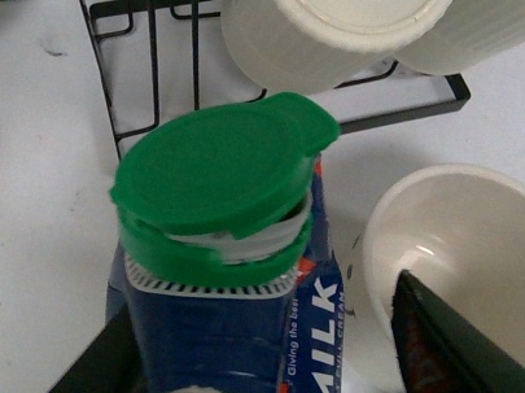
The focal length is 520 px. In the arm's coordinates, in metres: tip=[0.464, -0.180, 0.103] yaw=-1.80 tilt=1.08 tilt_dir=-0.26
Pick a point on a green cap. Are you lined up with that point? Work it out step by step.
Green cap: pixel (218, 170)
Spot straight below the gripper: (270, 274)
Gap right in the picture ≈ -0.012 m
Gap up in the picture ≈ 0.002 m
Picture right, in the arm's axes = (cos(yaw), sin(yaw)) = (cos(-1.80), sin(-1.80)) = (-0.227, -0.974)
Picture up, in the arm's axes = (-sin(yaw), cos(yaw)) = (0.974, -0.227)
Move = gap right × picture right + gap up × picture up = -0.012 × (-0.227, -0.974) + 0.002 × (0.974, -0.227) = (0.005, 0.011) m
Goal = tip + move = (0.464, -0.180) + (0.005, 0.011) = (0.469, -0.169) m
Distance to move = √(0.005² + 0.011²) = 0.012 m
Lined up (within 0.02 m)? 0.012 < 0.02, so yes
